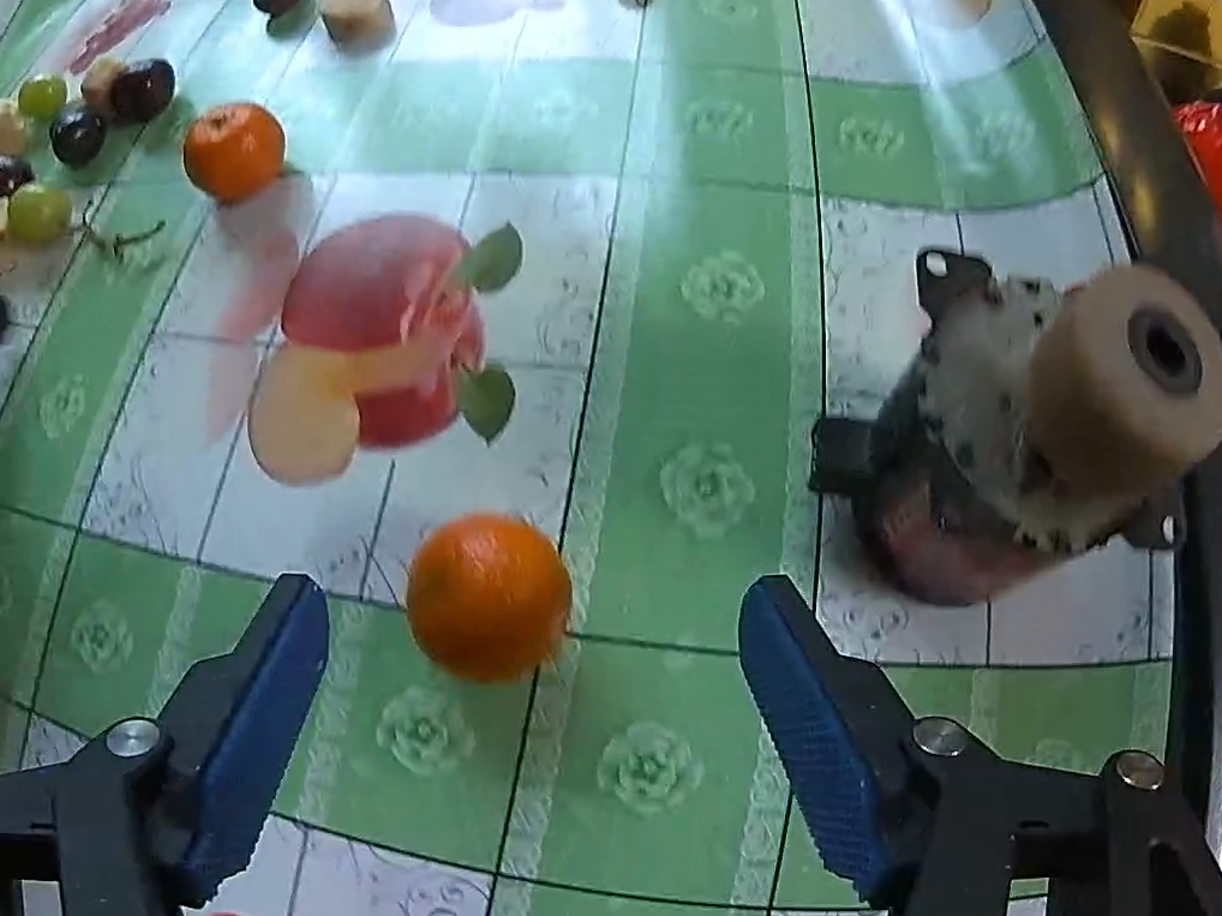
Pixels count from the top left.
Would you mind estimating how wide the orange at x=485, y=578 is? roughly 33 millimetres
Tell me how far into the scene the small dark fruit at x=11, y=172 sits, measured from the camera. roughly 255 millimetres
